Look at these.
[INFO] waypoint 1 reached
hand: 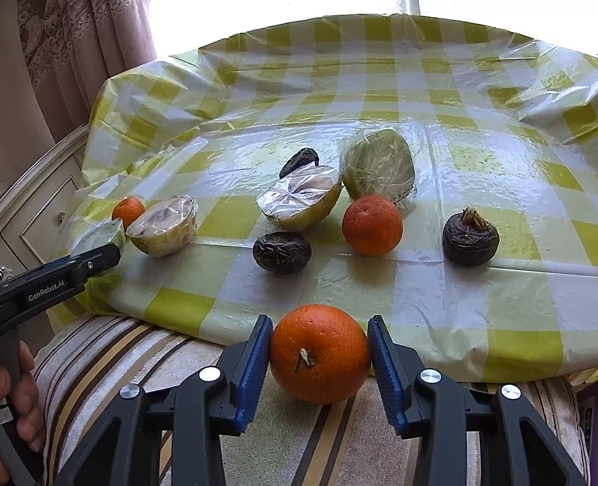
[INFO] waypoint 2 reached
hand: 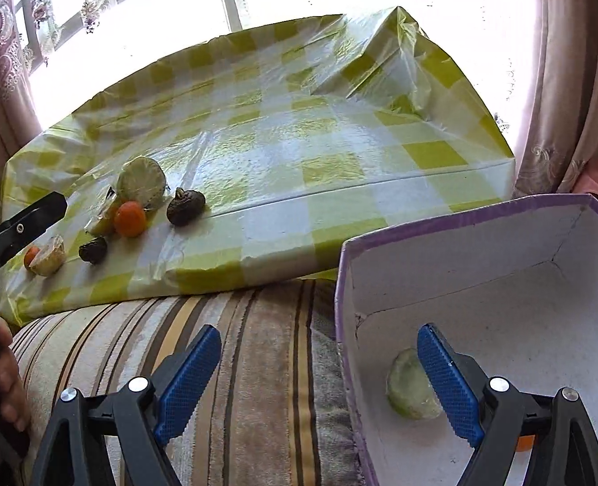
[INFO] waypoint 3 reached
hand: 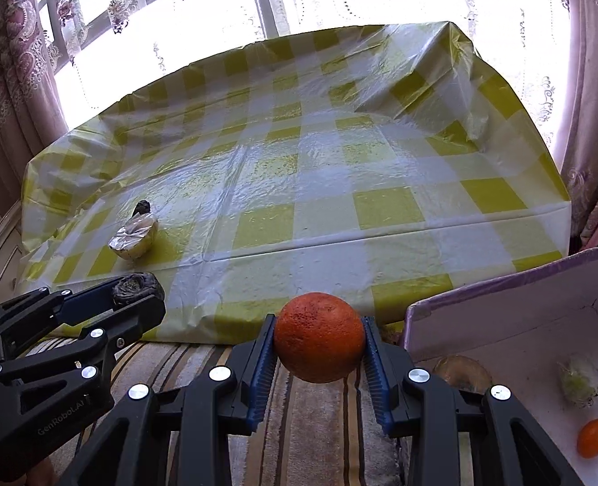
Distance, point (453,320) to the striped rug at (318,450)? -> 13.0cm
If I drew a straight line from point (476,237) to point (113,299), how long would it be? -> 26.2cm
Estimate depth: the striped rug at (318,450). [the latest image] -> 11.8cm
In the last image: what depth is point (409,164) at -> 28.1cm
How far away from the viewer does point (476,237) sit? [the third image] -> 18.8cm
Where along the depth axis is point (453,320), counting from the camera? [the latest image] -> 17.1cm
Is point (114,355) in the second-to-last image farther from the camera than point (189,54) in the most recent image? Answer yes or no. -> no
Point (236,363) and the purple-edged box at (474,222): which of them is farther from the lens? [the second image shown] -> the purple-edged box at (474,222)
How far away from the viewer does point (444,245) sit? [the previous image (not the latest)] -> 20.3cm
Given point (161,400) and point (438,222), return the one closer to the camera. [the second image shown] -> point (161,400)
